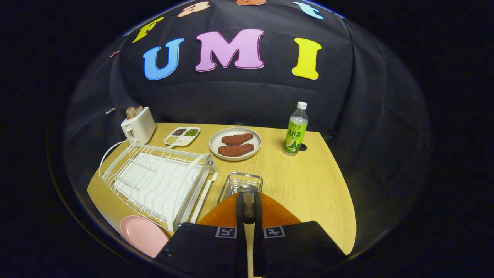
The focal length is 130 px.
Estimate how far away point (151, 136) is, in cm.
50.4
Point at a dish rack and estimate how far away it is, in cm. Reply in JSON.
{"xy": [154, 182], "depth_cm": 29.3}
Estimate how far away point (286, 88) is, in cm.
55.6
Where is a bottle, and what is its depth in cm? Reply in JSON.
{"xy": [296, 129], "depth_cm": 36.8}
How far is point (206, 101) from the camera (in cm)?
61.5
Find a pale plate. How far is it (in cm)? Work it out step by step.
Pixel: (215, 145)
Opposite edges: (209, 144), (261, 144)
Span in pixels = 261 - 209 = 52 px
Real span ≈ 19.9 cm
Distance from the camera = focal length · real span / span in pixels = 130 · 19.9 / 52 = 49.8 cm
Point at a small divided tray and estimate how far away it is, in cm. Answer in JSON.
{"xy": [182, 136], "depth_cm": 50.9}
